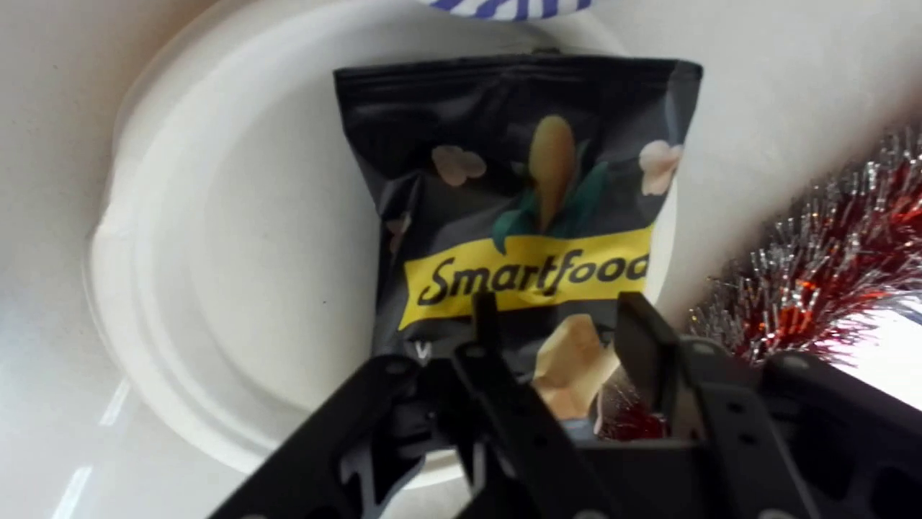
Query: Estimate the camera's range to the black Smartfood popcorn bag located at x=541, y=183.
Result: 16.7 centimetres
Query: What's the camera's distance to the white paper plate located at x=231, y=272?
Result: 20.5 centimetres
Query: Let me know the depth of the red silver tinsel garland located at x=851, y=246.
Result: 24.9 centimetres
